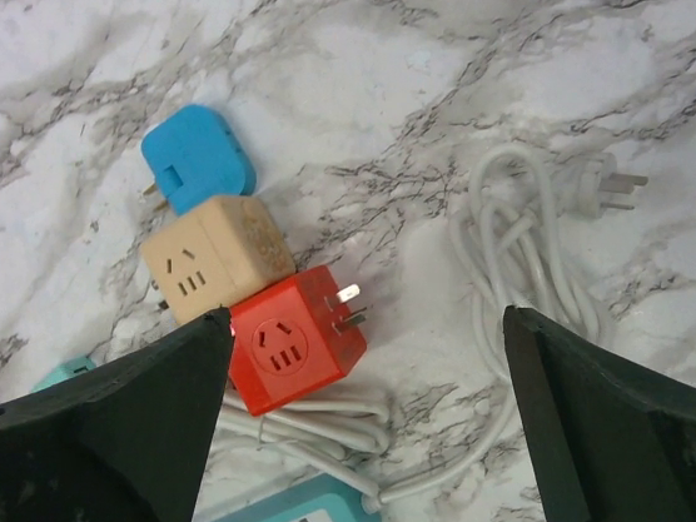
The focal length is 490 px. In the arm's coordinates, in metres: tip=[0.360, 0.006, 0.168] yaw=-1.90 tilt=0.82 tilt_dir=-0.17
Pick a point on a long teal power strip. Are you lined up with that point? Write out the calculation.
Long teal power strip: at (318, 516)
Where the gripper would land if it went straight down: (427, 273)
Offset right in the image ≈ -0.065 m
Offset up in the image ≈ -0.146 m
Image right, in the arm's axes = (cos(yaw), sin(yaw)) = (cos(-1.90), sin(-1.90)) = (-0.323, -0.946)
Image up, in the arm's axes = (-sin(yaw), cos(yaw)) = (0.946, -0.323)
Move = offset right × image right + offset up × image up = -0.065 × (-0.323, -0.946) + (-0.146) × (0.946, -0.323) = (-0.117, 0.109) m
Goal = tip + move = (0.360, 0.006) + (-0.117, 0.109) = (0.243, 0.115) m
Distance to move = √((-0.117)² + 0.109²) = 0.160 m
Lined up (within 0.02 m)? 0.160 ≥ 0.02, so no
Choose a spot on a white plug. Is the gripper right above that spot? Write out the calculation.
White plug: at (591, 187)
Where the gripper would land if it went straight down: (427, 273)
Offset right in the image ≈ 0.095 m
Offset up in the image ≈ 0.048 m
Image right, in the arm's axes = (cos(yaw), sin(yaw)) = (cos(-1.90), sin(-1.90)) = (-0.323, -0.946)
Image up, in the arm's axes = (-sin(yaw), cos(yaw)) = (0.946, -0.323)
Move = offset right × image right + offset up × image up = 0.095 × (-0.323, -0.946) + 0.048 × (0.946, -0.323) = (0.015, -0.105) m
Goal = tip + move = (0.360, 0.006) + (0.015, -0.105) = (0.375, -0.099) m
Distance to move = √(0.015² + (-0.105)²) = 0.106 m
Lined up (within 0.02 m)? 0.106 ≥ 0.02, so no
